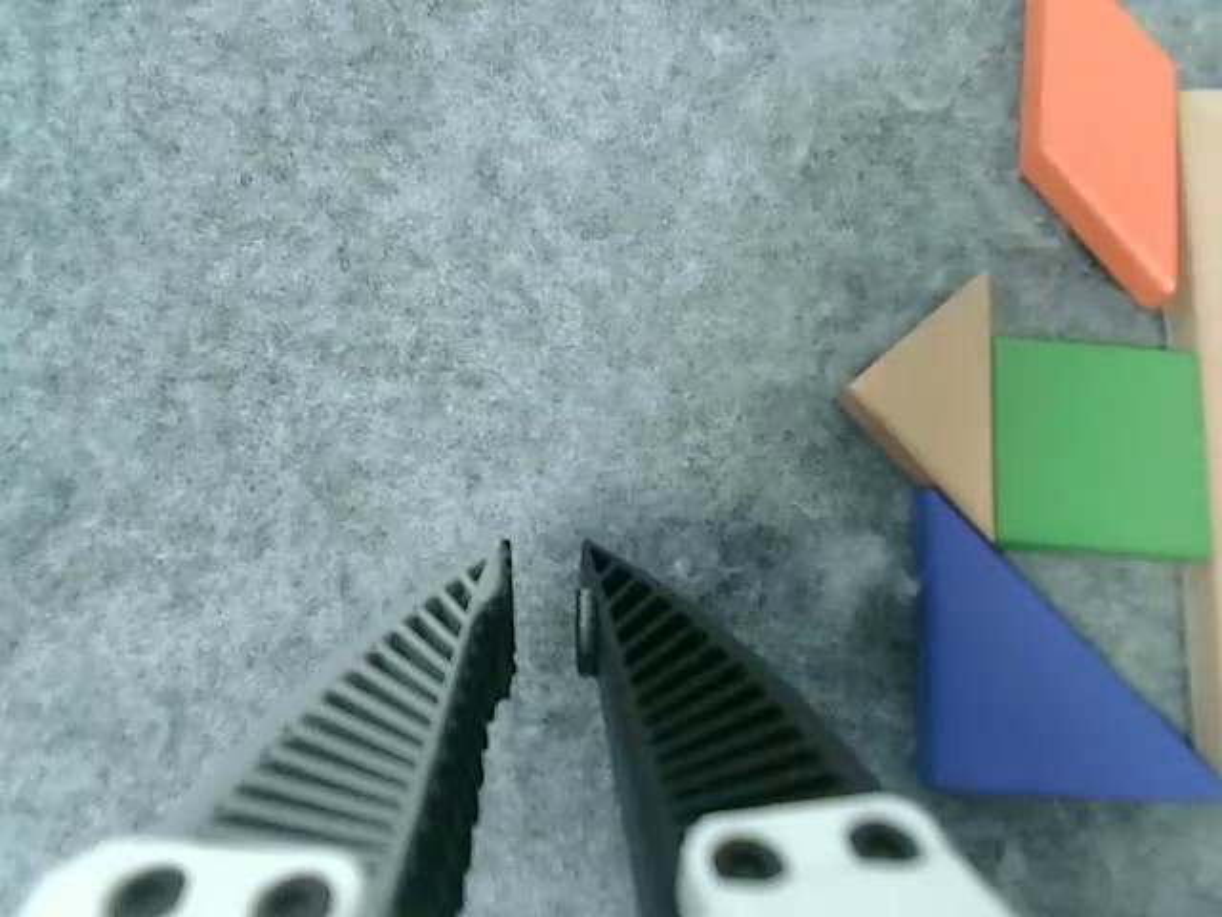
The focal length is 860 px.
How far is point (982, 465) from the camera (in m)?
0.143
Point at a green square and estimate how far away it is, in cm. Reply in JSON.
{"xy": [1096, 447], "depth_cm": 14.3}
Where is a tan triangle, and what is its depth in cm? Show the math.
Location: (940, 398)
Endpoints: (844, 407), (991, 405)
Span in pixels = √((991 - 844)² + (407 - 405)²) = 147 px
Physical span ≈ 2.4 cm
Depth = focal length · physical span / span in pixels = 860 · 2.4 / 147 = 14.0 cm
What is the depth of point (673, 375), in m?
0.158
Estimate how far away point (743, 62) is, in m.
0.172
